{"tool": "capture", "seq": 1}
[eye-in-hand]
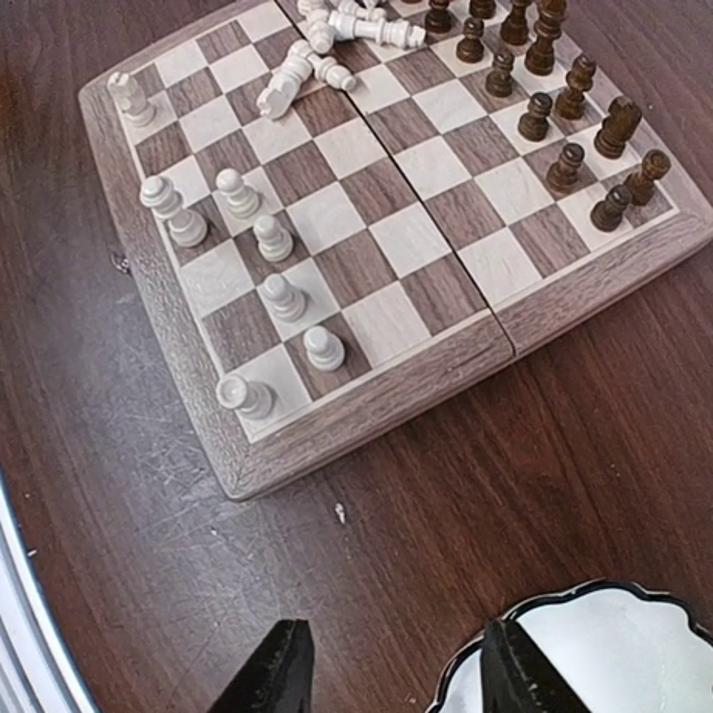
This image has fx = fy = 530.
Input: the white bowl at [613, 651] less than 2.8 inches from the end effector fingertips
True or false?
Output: False
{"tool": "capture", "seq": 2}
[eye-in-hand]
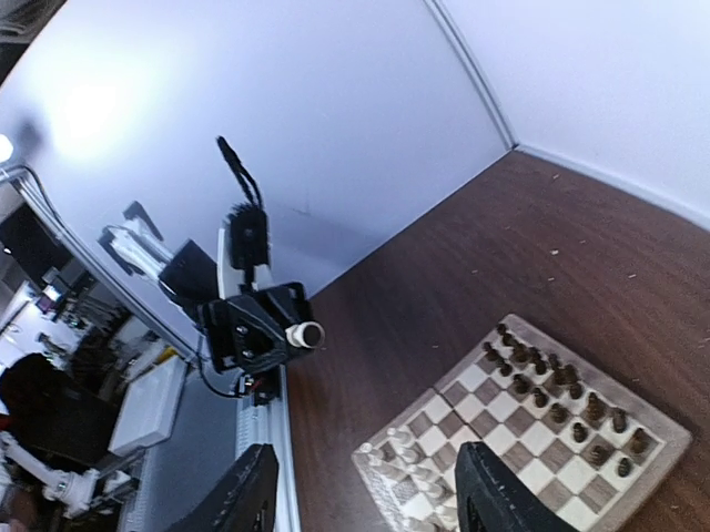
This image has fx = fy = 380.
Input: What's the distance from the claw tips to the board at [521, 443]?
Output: 12.8 inches
